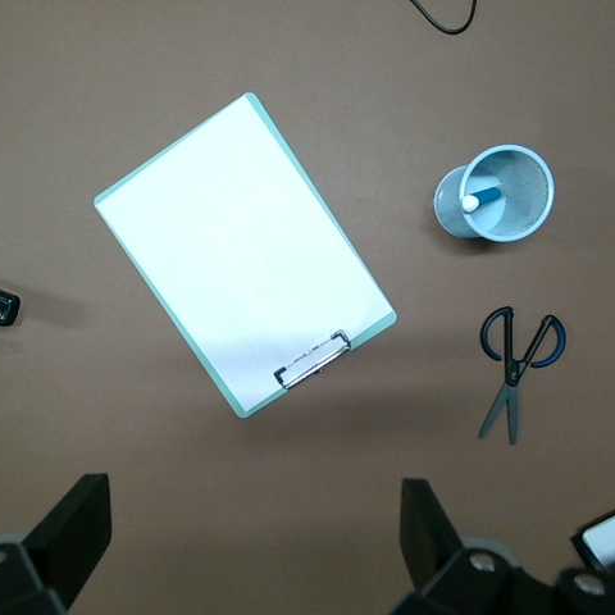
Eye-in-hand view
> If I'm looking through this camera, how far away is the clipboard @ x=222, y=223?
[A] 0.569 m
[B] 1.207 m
A
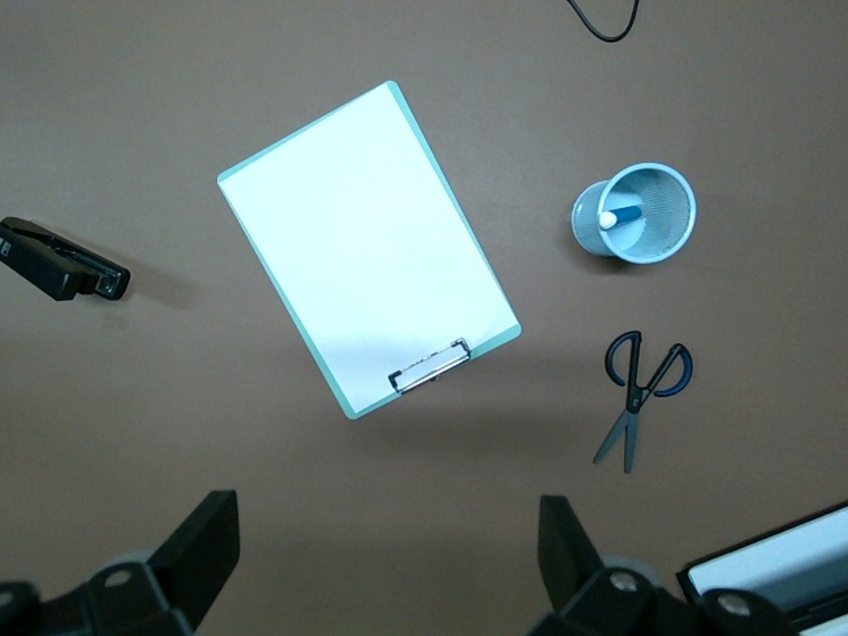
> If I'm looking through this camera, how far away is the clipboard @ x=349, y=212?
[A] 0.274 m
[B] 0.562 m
B
